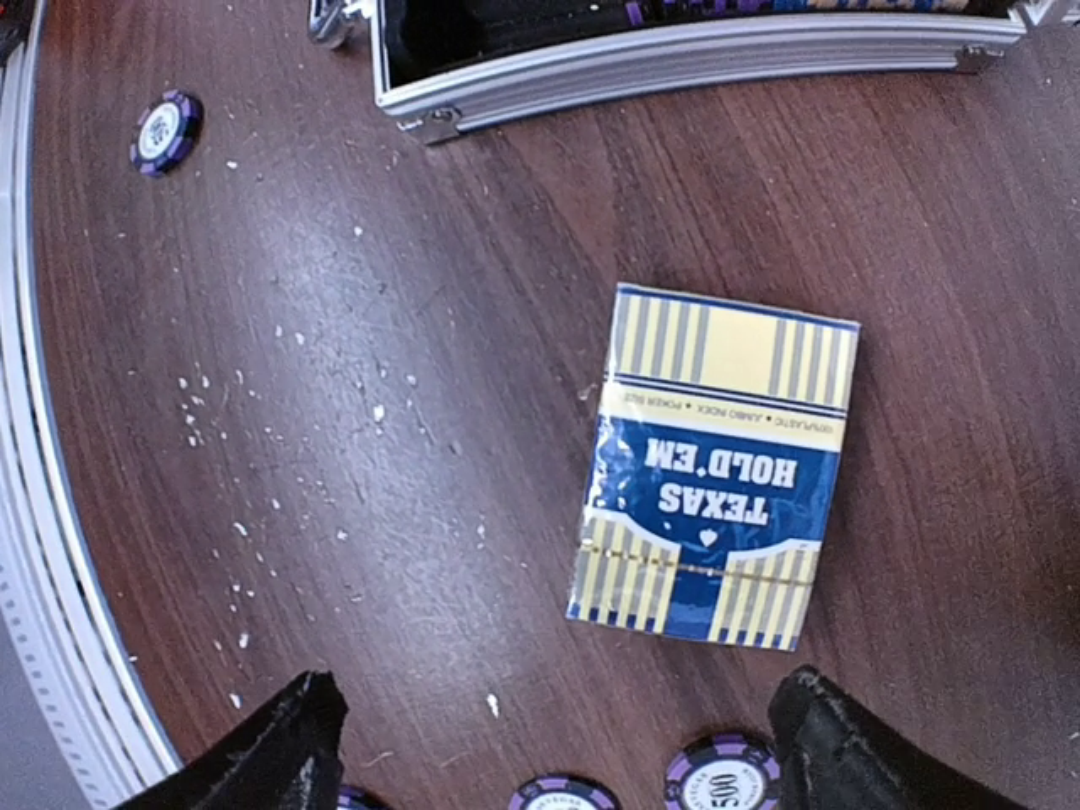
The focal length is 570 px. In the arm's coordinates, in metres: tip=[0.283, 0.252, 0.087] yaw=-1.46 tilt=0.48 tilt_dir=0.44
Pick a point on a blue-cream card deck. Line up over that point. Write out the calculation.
Blue-cream card deck: pixel (718, 464)
Spot straight below the gripper: (590, 613)
Error right in the picture ≈ 0.033 m
Error up in the picture ≈ 0.041 m
Picture right, in the arm's axes = (cos(yaw), sin(yaw)) = (cos(-1.46), sin(-1.46)) = (0.111, -0.994)
Picture up, in the arm's axes = (-sin(yaw), cos(yaw)) = (0.994, 0.111)
Move = error right * picture right + error up * picture up = 0.033 * (0.111, -0.994) + 0.041 * (0.994, 0.111) = (0.044, -0.028) m
Target = tip + move = (0.283, 0.252) + (0.044, -0.028) = (0.327, 0.224) m
Distance to move = sqrt(0.044^2 + (-0.028)^2) = 0.052 m
Lined up to begin with (within 0.02 m)? 0.052 >= 0.02, so no
